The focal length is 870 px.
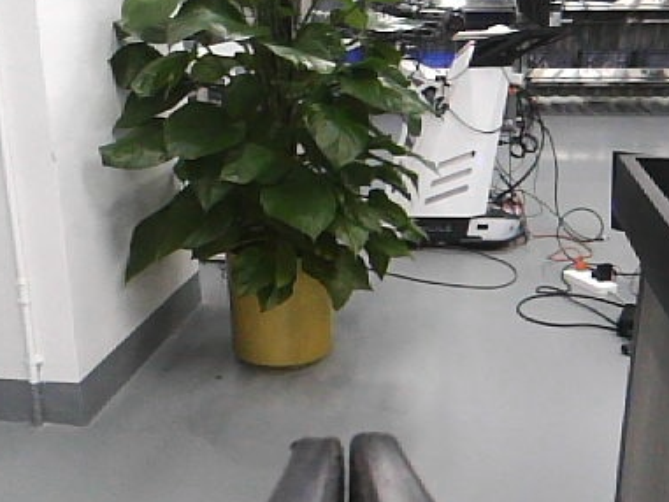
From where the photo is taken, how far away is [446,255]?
11.575ft

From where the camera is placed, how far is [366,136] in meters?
2.060

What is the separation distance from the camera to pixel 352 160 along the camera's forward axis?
79.97 inches

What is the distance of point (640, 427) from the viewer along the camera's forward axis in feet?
4.741

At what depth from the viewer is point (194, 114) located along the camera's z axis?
2114 mm

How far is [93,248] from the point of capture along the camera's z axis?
217.8cm

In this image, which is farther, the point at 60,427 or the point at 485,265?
the point at 485,265

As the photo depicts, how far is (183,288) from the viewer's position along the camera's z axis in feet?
9.255

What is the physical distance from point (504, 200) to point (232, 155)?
1883 millimetres

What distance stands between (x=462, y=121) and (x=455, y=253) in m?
0.533

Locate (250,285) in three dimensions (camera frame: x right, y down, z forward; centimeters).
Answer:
(-21.4, 8.8, 220.6)

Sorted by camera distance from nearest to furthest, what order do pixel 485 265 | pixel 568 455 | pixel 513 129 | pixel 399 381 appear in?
pixel 568 455, pixel 399 381, pixel 485 265, pixel 513 129

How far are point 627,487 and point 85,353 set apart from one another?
4.354 feet

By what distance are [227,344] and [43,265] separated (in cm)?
74.7

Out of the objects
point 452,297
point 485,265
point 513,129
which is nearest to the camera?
point 452,297

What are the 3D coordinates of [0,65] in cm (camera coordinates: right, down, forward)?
(-72.3, -40.2, 191.4)

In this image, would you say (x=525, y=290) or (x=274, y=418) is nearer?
(x=274, y=418)

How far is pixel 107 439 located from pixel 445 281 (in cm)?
152.0

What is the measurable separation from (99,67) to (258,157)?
0.447m

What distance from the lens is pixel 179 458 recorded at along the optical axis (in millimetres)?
2001

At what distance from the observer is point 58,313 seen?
2091 millimetres

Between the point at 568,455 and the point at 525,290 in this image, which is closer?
the point at 568,455

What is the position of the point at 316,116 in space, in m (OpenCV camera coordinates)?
(-0.040, -0.311, 2.022)
